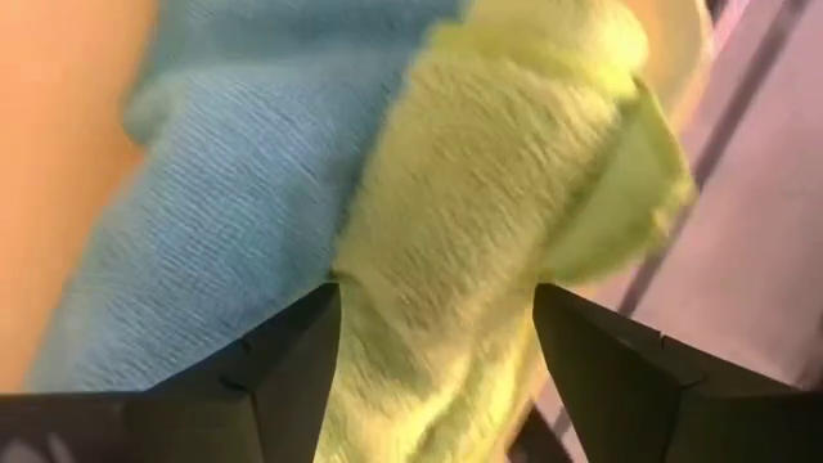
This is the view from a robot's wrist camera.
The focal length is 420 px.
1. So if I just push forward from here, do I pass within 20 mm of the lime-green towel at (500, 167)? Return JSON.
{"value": false}
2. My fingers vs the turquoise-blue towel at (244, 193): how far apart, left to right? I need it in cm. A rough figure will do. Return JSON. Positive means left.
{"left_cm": 5}
